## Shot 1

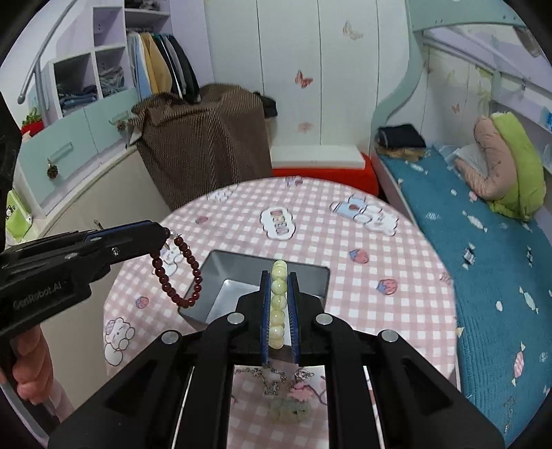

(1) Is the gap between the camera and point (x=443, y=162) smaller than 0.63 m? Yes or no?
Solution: No.
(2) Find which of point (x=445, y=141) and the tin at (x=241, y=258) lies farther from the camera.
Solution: Point (x=445, y=141).
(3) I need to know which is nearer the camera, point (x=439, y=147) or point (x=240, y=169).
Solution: Point (x=240, y=169).
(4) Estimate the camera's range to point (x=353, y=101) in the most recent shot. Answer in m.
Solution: 1.215 m.
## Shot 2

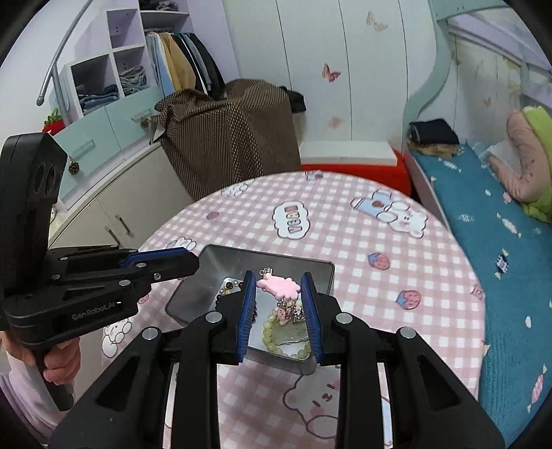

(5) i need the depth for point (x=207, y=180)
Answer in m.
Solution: 0.983 m.
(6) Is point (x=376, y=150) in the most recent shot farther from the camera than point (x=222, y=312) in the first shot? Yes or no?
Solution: Yes.
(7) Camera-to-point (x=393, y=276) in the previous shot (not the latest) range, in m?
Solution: 0.270 m.
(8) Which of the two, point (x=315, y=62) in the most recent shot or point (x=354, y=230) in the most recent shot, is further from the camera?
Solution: Point (x=315, y=62) in the most recent shot.
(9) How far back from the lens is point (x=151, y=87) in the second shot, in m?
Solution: 0.803 m.
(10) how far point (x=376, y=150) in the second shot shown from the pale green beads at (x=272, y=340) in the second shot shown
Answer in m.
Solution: 1.313 m.
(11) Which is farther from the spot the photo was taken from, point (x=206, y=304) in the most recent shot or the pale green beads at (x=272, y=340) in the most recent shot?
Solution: Point (x=206, y=304) in the most recent shot.
